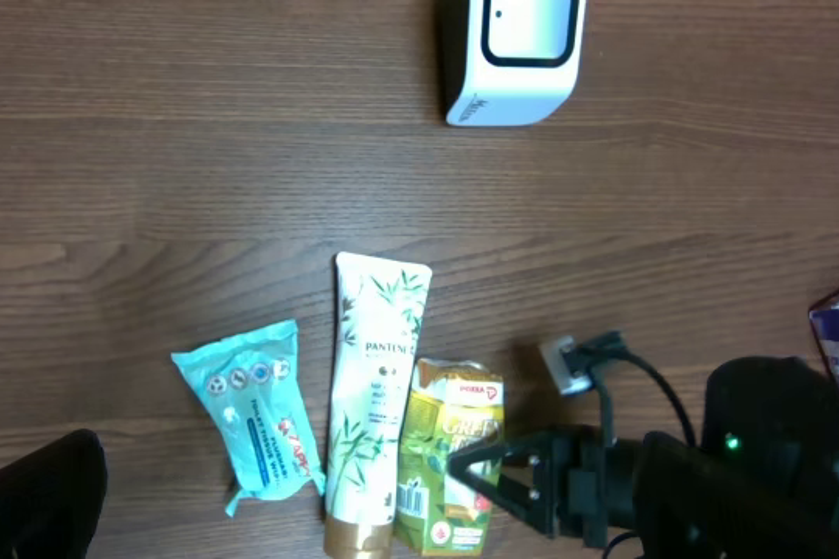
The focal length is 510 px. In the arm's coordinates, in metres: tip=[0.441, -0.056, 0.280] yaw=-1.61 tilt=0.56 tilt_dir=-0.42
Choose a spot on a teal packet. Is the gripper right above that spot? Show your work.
Teal packet: pixel (240, 371)
Going straight down, the gripper lands at: (272, 350)
Gap right in the picture ≈ -0.021 m
Gap up in the picture ≈ -0.014 m
Picture right, in the arm's axes = (cos(yaw), sin(yaw)) = (cos(-1.61), sin(-1.61)) = (-0.039, -0.999)
Picture up, in the arm's axes = (-sin(yaw), cos(yaw)) = (0.999, -0.039)
Move = gap right × picture right + gap up × picture up = -0.021 × (-0.039, -0.999) + (-0.014) × (0.999, -0.039) = (-0.013, 0.022) m
Target = tip + move = (0.441, -0.056) + (-0.013, 0.022) = (0.428, -0.034) m
Length of the move = √((-0.013)² + 0.022²) = 0.026 m
Lined up (within 0.02 m)? 0.026 ≥ 0.02, so no
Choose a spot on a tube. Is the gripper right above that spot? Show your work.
Tube: pixel (381, 284)
Going straight down, the gripper lands at: (272, 350)
Gap right in the picture ≈ 0.079 m
Gap up in the picture ≈ 0.048 m
Picture right, in the arm's axes = (cos(yaw), sin(yaw)) = (cos(-1.61), sin(-1.61)) = (-0.039, -0.999)
Picture up, in the arm's axes = (-sin(yaw), cos(yaw)) = (0.999, -0.039)
Move = gap right × picture right + gap up × picture up = 0.079 × (-0.039, -0.999) + 0.048 × (0.999, -0.039) = (0.045, -0.081) m
Target = tip + move = (0.441, -0.056) + (0.045, -0.081) = (0.486, -0.137) m
Length of the move = √(0.045² + (-0.081)²) = 0.093 m
Lined up (within 0.02 m)? 0.093 ≥ 0.02, so no
